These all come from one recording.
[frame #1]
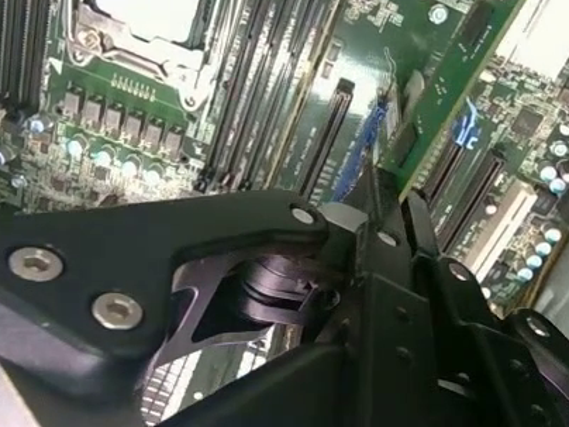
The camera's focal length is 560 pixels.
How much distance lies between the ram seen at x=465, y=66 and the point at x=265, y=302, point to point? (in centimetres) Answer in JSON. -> {"result_cm": 9.0}
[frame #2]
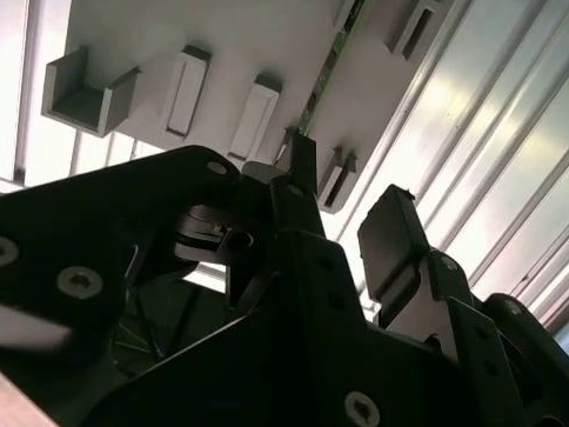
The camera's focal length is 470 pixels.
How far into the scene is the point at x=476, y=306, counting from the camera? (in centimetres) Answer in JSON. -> {"result_cm": 12.0}
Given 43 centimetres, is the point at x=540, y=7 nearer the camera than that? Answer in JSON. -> {"result": true}
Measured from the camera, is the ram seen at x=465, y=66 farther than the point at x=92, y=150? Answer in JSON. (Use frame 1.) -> {"result": false}
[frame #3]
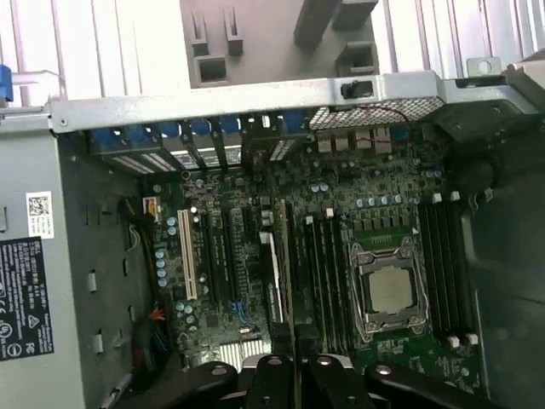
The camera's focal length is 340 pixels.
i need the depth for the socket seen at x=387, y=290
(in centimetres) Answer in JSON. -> {"result_cm": 34.5}
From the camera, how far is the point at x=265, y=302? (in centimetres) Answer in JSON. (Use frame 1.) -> {"result_cm": 11.5}
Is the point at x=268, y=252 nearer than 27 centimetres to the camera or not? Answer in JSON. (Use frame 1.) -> {"result": true}
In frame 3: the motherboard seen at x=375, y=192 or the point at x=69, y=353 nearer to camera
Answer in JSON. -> {"result": "point at x=69, y=353"}
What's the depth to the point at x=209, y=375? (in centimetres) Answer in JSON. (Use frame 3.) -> {"result_cm": 10.6}
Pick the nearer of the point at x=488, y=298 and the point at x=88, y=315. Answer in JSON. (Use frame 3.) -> {"result": "point at x=88, y=315"}
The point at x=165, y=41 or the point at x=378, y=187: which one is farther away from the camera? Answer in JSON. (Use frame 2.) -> {"result": "point at x=378, y=187"}
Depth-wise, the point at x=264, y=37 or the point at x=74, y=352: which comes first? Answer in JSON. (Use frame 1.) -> {"result": "point at x=74, y=352"}
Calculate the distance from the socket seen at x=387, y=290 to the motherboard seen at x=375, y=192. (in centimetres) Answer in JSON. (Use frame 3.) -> {"result_cm": 10.3}
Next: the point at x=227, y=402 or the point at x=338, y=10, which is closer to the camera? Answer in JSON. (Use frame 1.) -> {"result": "point at x=227, y=402"}
